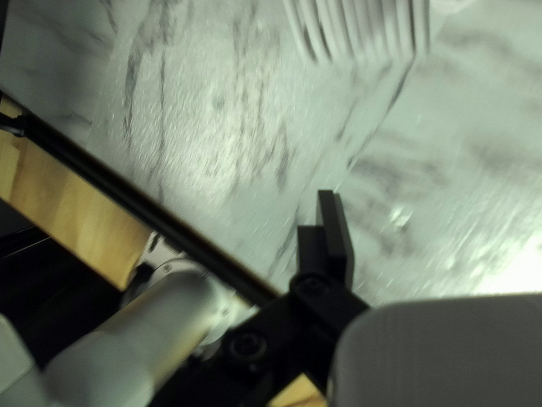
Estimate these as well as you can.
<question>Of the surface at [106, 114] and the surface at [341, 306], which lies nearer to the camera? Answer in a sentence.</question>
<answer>In the comparison between the surface at [106, 114] and the surface at [341, 306], the closer to the camera is the surface at [341, 306].</answer>
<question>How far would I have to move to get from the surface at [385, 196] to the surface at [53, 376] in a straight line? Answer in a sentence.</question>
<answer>distance from the surface at [385, 196] to the surface at [53, 376] is roughly 0.338 m</answer>
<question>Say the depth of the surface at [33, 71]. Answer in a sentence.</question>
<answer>The surface at [33, 71] appears at a camera distance of 0.541 m.</answer>
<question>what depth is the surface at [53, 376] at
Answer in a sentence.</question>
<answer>Looking through the camera, the surface at [53, 376] is about 0.333 m away.</answer>
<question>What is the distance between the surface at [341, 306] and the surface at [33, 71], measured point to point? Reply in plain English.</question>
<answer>Straight-line distance, the surface at [341, 306] to the surface at [33, 71]: 0.577 m.</answer>
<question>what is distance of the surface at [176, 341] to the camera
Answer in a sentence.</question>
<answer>The estimated depth of the surface at [176, 341] from the camera is 0.446 m.</answer>
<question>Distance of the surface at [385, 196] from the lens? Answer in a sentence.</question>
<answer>Looking through the camera, the surface at [385, 196] is about 0.423 m away.</answer>
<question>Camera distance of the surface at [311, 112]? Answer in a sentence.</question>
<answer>The range from the camera to the surface at [311, 112] is 0.427 m.</answer>
